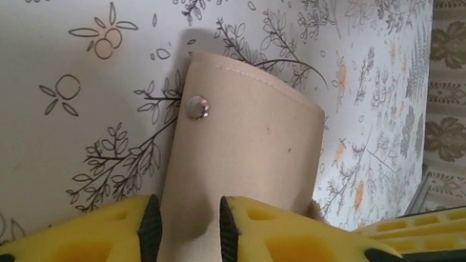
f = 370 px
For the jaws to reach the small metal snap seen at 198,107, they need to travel 0.00 m right, 0.02 m up and 0.02 m forward.
